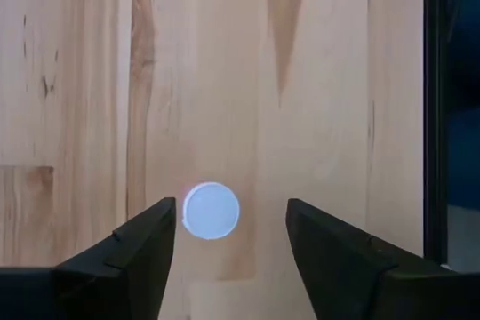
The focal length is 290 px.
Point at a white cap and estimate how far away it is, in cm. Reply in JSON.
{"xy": [212, 208], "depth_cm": 13.5}
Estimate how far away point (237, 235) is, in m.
0.200
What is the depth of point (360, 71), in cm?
21.9
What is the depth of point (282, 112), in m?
0.207
